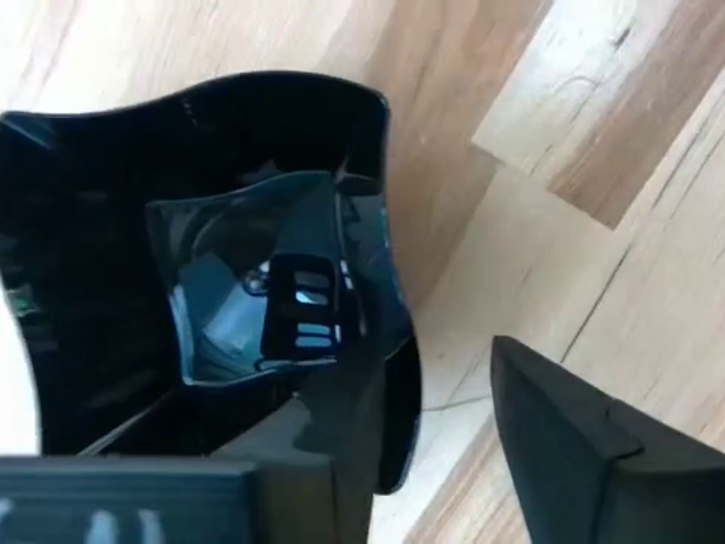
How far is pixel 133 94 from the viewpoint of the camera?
0.446 ft

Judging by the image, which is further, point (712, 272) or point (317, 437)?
point (712, 272)

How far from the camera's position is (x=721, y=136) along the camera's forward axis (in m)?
0.12

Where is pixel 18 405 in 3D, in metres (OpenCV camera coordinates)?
(-0.098, 0.038, 0.146)

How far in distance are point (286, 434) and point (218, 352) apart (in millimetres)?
59

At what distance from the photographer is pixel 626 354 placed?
125 millimetres

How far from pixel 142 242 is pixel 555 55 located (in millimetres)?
110

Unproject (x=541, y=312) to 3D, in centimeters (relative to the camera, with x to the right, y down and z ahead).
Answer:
(4.8, 1.1, 12.7)

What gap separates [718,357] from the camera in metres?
0.12

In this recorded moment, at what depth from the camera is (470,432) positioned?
13.2cm

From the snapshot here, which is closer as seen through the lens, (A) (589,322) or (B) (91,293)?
(B) (91,293)

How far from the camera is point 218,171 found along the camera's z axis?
109 millimetres

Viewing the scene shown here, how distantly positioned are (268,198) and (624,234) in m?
0.09

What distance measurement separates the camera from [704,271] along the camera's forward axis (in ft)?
0.40

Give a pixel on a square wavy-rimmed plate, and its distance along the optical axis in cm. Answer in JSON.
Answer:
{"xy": [185, 259], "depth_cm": 11.4}

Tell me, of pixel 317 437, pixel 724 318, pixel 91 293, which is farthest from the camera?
pixel 724 318

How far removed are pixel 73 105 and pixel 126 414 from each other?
0.286ft

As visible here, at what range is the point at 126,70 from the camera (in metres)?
0.14
